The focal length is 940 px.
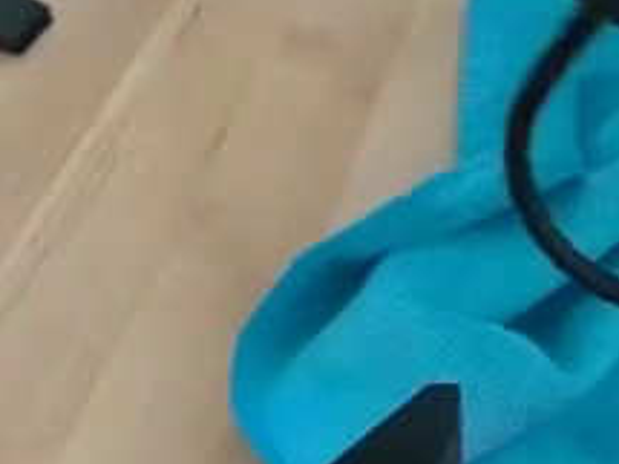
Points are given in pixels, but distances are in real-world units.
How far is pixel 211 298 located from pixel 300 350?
44mm

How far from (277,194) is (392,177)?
41 millimetres

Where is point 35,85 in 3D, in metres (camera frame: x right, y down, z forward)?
(-0.097, -0.054, 0.371)

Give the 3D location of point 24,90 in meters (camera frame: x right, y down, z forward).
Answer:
(-0.100, -0.051, 0.368)

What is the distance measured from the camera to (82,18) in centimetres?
39.5

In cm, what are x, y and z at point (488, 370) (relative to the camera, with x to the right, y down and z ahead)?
(4.9, 3.8, 24.9)

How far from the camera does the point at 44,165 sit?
1.129ft

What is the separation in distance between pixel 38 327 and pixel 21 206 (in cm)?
5.0

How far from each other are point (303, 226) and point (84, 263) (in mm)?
70

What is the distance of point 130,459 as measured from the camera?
0.272 meters

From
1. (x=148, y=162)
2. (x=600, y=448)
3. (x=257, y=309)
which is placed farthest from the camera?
(x=148, y=162)

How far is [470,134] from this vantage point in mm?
345

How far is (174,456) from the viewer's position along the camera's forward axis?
0.272m

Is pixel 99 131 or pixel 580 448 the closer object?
pixel 580 448

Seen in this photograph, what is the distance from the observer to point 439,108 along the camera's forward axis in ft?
1.182

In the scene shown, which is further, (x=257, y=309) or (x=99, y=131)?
(x=99, y=131)

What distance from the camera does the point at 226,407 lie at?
0.281 meters

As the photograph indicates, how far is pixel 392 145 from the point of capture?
1.141ft

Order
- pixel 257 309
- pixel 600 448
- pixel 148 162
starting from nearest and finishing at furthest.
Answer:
pixel 600 448, pixel 257 309, pixel 148 162

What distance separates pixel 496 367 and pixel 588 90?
155 mm

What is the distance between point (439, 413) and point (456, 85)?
0.944ft

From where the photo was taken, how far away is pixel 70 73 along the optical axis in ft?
1.228
